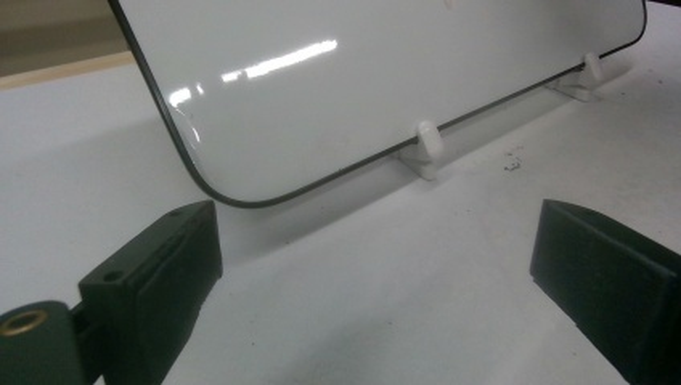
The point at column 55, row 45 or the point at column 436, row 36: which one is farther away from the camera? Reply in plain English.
The point at column 55, row 45, it's more distant.
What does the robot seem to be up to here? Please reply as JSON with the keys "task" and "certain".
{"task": "possibly approaching or handling a glossy white panel propped in small stands", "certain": false}
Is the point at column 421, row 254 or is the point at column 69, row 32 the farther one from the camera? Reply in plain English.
The point at column 69, row 32 is the farther one.
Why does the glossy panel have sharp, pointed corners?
It doesn't; its corners are rounded.
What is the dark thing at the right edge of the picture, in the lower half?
A gripper finger
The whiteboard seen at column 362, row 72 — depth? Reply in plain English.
That's 18.0 centimeters.
